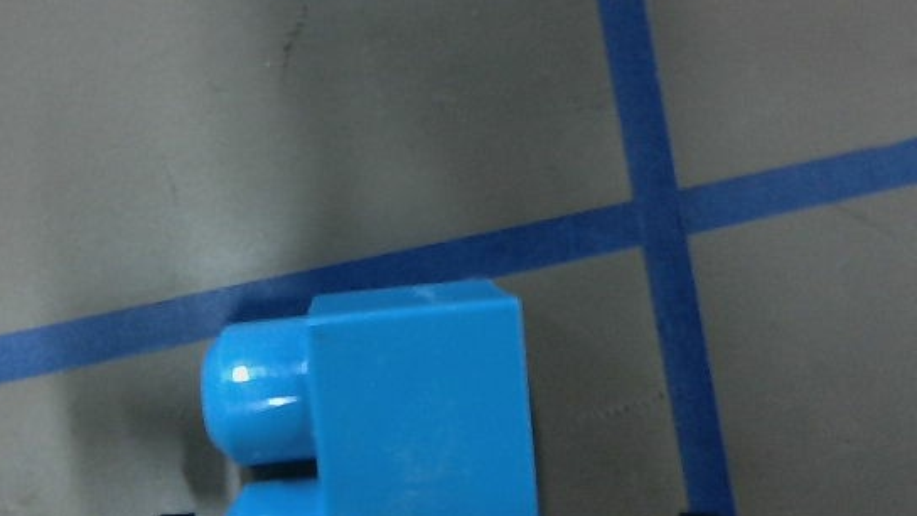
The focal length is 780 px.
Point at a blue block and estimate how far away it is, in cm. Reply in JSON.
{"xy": [395, 387], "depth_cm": 13.5}
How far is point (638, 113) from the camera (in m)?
0.17
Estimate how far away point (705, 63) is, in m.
0.17
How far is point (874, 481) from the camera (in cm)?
17.3
